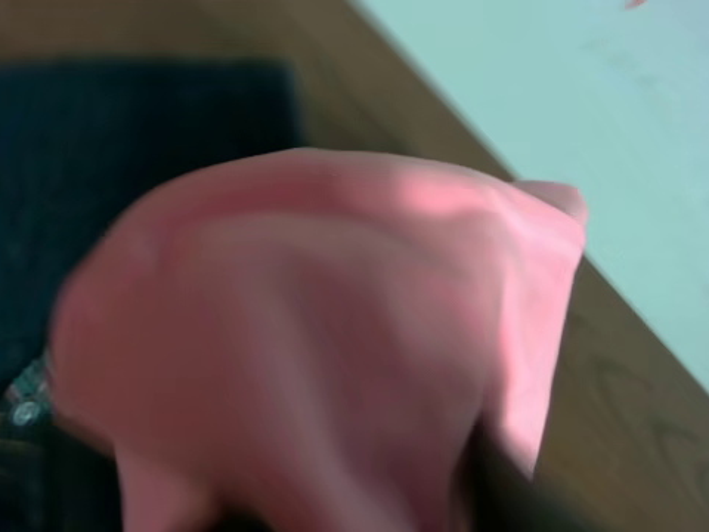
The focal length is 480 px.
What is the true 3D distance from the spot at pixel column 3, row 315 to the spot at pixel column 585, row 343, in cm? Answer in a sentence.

The segment joining the spot at pixel column 3, row 315 and the spot at pixel column 585, row 343 has a length of 47.8 centimetres.

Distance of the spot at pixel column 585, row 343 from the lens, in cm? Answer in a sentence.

The spot at pixel column 585, row 343 is at a depth of 48.2 centimetres.

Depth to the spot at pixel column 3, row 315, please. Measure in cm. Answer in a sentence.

Seen from the camera, the spot at pixel column 3, row 315 lies at a depth of 24.8 centimetres.

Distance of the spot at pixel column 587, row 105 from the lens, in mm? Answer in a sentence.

The distance between the lens and the spot at pixel column 587, row 105 is 377 millimetres.

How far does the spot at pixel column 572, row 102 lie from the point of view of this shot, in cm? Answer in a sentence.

The distance from the camera to the spot at pixel column 572, row 102 is 38.1 centimetres.

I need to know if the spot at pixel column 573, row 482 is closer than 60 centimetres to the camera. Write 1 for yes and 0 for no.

1

